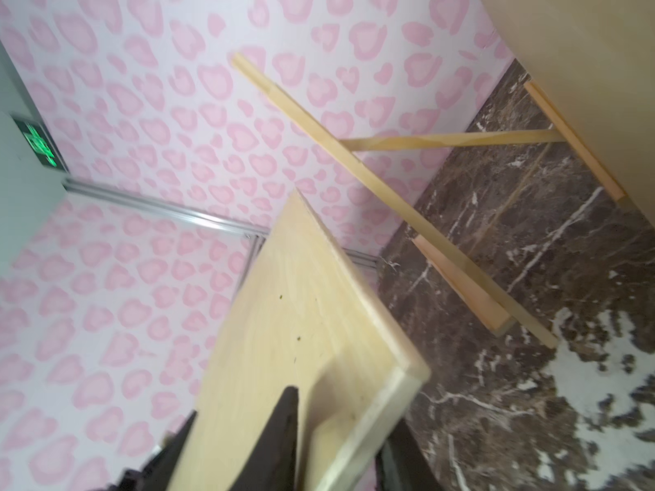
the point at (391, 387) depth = 2.3in
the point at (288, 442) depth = 3.0in
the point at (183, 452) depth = 11.2in
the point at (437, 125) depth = 22.7in
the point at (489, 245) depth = 15.8in
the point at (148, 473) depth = 11.7in
